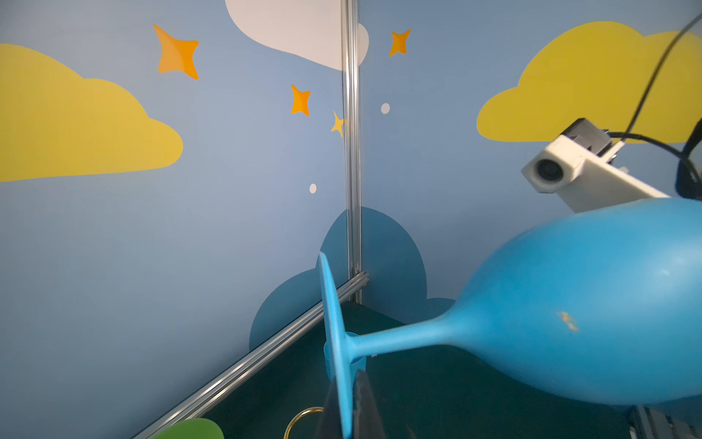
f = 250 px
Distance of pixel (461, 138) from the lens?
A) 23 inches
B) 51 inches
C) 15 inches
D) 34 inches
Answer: A) 23 inches
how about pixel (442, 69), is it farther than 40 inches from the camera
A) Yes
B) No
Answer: B) No
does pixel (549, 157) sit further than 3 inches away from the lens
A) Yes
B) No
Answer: A) Yes
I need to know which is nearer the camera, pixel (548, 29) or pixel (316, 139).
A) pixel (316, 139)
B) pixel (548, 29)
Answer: B) pixel (548, 29)
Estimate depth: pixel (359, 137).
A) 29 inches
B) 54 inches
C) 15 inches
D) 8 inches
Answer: A) 29 inches
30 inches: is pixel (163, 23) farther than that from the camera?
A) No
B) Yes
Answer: A) No
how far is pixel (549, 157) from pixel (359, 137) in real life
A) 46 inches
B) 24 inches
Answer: B) 24 inches
